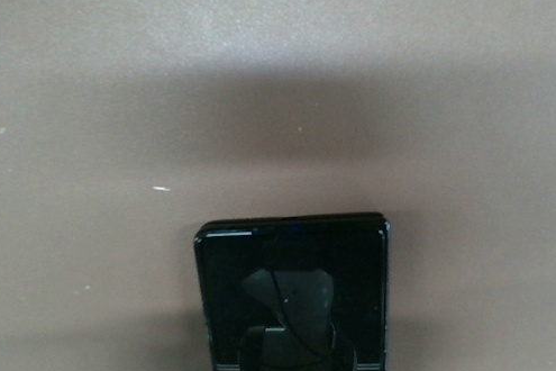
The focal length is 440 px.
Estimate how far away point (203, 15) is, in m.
0.137
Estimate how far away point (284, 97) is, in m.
0.147
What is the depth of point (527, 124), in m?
0.153
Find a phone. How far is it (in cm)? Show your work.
Pixel: (292, 287)
Opposite edges: (212, 365), (384, 365)
Span in the image = 384 - 212 = 172 px
Actual span ≈ 6.8 cm
Distance = focal length × actual span / span in the image = 440 × 6.8 / 172 = 17.4 cm
